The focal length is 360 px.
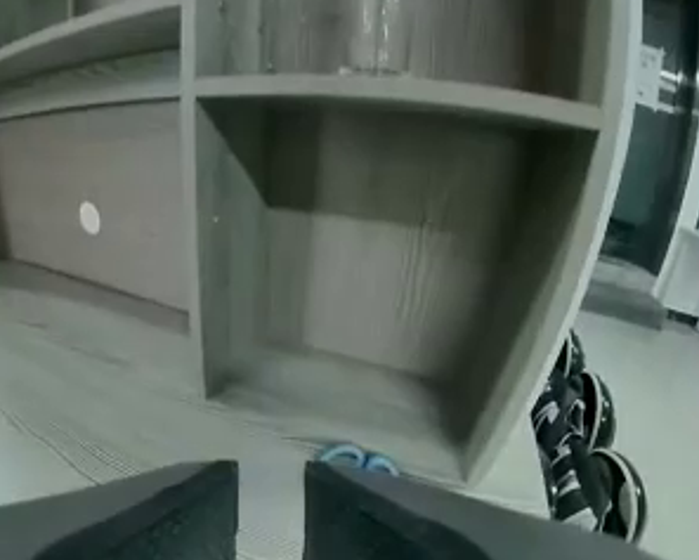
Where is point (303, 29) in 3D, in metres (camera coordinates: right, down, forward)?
(-0.034, -0.235, 0.294)

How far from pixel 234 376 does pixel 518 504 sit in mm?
283

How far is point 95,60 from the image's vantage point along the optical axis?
30.7 centimetres

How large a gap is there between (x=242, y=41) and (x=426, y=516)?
0.313 meters

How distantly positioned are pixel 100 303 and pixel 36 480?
30.0cm

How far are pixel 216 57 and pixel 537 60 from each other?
254mm

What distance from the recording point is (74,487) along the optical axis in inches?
7.37

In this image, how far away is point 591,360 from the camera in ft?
6.270

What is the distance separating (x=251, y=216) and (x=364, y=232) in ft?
0.366

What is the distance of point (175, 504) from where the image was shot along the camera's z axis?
70mm

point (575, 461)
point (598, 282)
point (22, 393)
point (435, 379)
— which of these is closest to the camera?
point (22, 393)

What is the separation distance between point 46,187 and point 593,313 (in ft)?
10.344

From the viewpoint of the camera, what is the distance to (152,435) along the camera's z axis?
25.3 cm

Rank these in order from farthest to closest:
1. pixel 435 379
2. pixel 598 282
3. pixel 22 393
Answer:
pixel 598 282 > pixel 435 379 > pixel 22 393

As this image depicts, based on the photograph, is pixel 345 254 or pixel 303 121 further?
pixel 345 254

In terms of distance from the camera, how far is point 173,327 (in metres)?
0.405

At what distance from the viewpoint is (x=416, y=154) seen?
315mm

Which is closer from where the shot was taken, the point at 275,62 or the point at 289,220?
the point at 275,62

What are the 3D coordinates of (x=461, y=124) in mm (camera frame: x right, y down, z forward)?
(99, -133, 296)

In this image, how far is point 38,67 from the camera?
29.1 centimetres

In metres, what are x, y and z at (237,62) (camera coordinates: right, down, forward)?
(-0.081, -0.172, 0.244)

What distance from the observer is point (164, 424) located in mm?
268

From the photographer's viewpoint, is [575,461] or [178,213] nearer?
[178,213]
